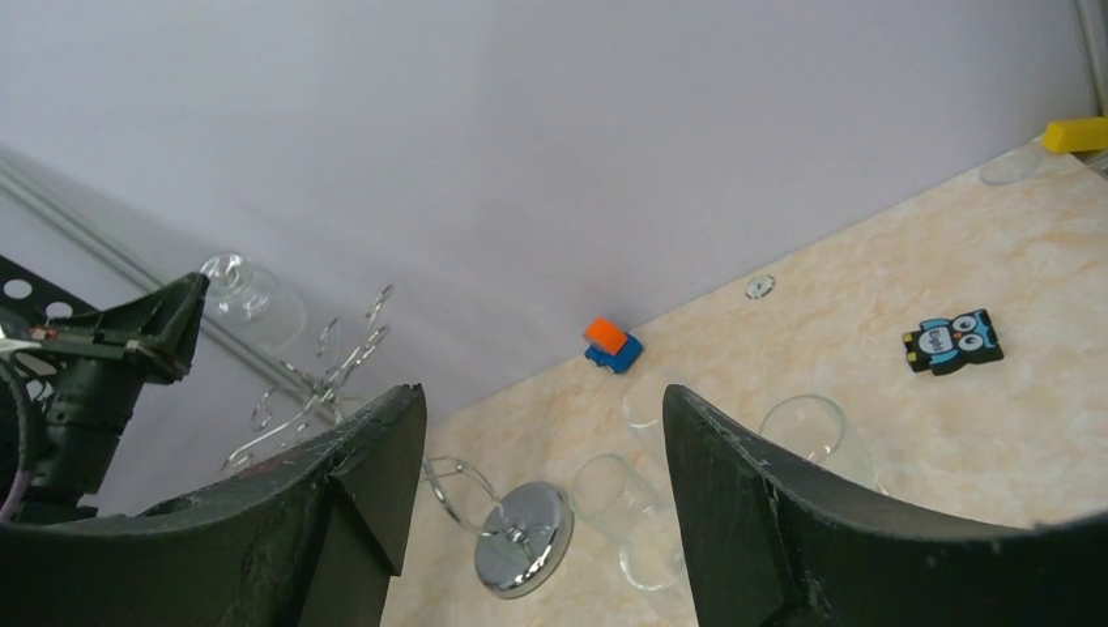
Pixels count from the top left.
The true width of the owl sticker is five centimetres.
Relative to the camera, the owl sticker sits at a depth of fifty centimetres.
